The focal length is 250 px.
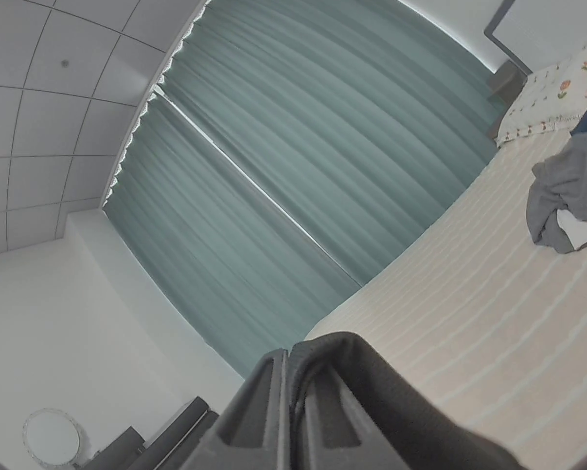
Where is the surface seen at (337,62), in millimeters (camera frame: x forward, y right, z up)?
(1489, 308, 1169)

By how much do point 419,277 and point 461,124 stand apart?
113.3 centimetres

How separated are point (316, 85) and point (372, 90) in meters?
0.386

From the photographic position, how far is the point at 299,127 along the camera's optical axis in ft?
5.510

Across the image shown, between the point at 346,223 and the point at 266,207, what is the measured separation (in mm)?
608

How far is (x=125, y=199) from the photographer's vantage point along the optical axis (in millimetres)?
2445

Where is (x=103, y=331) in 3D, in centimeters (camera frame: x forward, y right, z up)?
(206.4, -188.5, -99.0)

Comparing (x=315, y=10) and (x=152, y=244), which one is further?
(x=152, y=244)

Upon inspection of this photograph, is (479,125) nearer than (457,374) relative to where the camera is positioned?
No

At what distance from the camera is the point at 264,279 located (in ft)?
6.754

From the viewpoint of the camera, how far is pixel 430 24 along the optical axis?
121.8 cm

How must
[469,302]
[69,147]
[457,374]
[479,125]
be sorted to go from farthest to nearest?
[69,147] → [479,125] → [469,302] → [457,374]

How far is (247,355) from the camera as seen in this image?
234.1 centimetres

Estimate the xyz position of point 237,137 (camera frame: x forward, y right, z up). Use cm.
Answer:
(184.7, -43.4, 75.3)

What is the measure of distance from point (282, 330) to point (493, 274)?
73.23 inches

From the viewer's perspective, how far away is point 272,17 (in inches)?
60.13

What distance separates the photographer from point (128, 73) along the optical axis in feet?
5.510

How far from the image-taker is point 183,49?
1.824 m

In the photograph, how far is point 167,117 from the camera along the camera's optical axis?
2.030 meters

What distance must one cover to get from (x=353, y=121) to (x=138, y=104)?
6.741 ft

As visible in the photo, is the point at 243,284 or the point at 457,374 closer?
the point at 457,374

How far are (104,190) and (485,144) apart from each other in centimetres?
364.6

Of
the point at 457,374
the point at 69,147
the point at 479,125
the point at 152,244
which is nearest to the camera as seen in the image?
the point at 457,374
